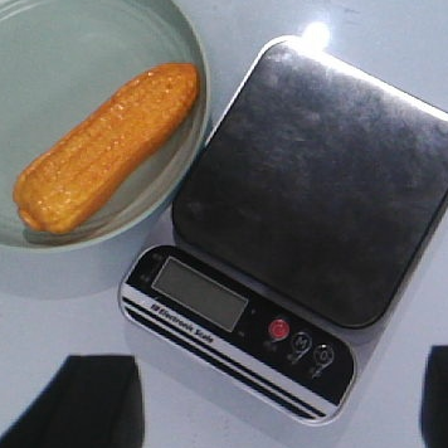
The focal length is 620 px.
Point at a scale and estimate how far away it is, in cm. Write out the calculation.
Position in the image: (281, 254)
Endpoints: (217, 369), (385, 83)
Apparent size = sqrt((385 - 217)^2 + (369 - 83)^2) = 332 px
Actual size: about 19.5 cm
Depth = focal length * actual size / apparent size = 620 * 19.5 / 332 = 36.4 cm
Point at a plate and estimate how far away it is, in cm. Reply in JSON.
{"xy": [38, 39], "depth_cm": 41.9}
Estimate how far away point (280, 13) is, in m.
0.425
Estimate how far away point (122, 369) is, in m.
0.105
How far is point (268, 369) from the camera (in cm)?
35.0
